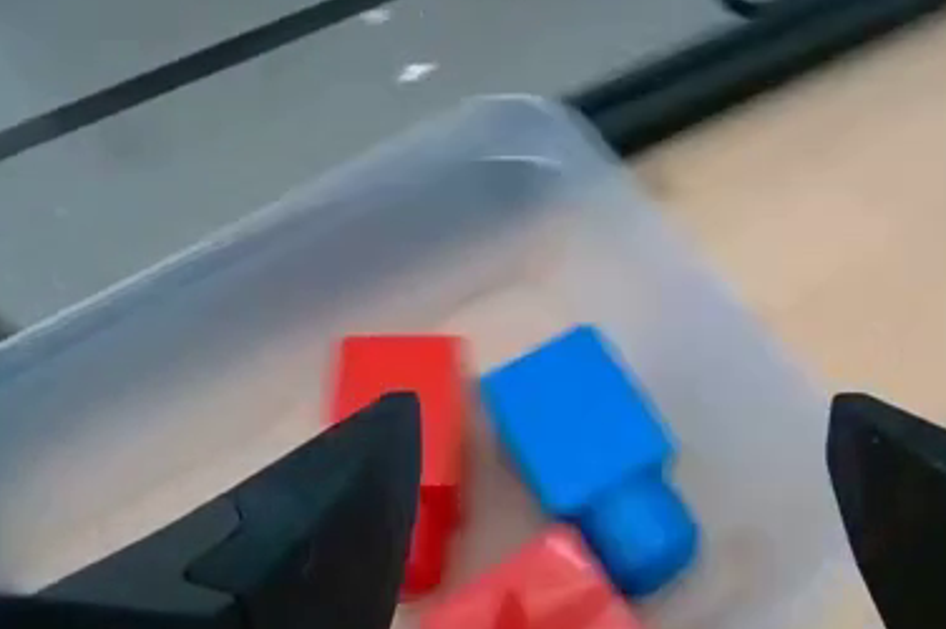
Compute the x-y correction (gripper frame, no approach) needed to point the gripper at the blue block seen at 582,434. Go 0.3 cm to the left and 3.4 cm down.
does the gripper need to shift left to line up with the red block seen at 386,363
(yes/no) yes
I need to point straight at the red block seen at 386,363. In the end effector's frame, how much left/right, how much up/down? The sideways and vertical offset from the gripper's axis to the red block seen at 386,363 is 4.8 cm to the left and 2.3 cm down.
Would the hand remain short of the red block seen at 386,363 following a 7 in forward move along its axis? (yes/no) no
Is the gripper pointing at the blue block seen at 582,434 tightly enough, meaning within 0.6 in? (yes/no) no
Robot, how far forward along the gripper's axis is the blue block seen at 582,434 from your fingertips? 6.3 cm more.
